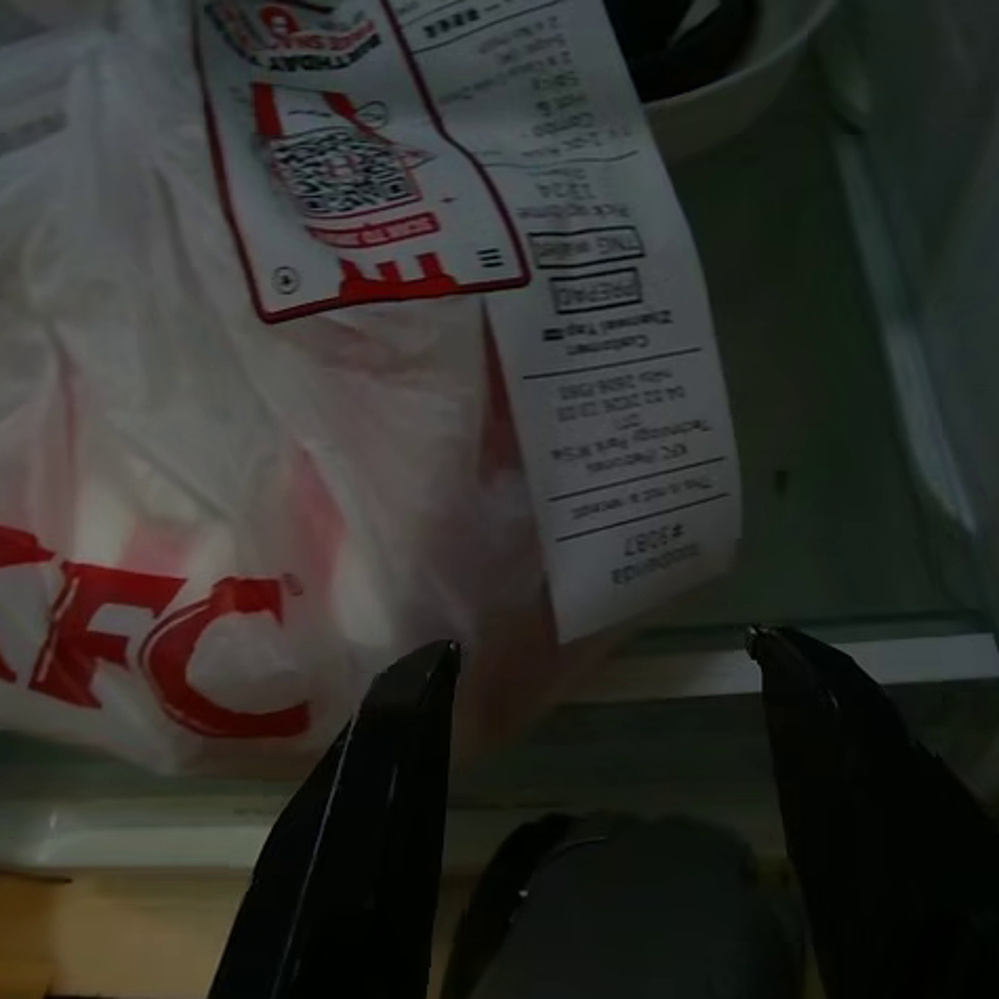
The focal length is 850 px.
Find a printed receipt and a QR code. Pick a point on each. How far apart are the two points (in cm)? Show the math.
Printed receipt: pixel (613, 377), depth ≈ 18.6 cm
QR code: pixel (337, 173), depth ≈ 17.6 cm
Gap in the image plane ≈ 7.2 cm
Depth gap = 18.6 − 17.6 = 1.0 cm
Straight-line distance = √(gap in the image plane² + depth gap²) = √(7.2² + 1.0²) = 7.3 cm
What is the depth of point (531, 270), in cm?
17.9
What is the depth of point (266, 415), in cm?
16.4
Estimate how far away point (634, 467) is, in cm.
18.5
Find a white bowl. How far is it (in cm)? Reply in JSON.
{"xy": [692, 120], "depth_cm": 28.4}
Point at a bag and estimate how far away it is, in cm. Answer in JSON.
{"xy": [160, 516], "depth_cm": 17.8}
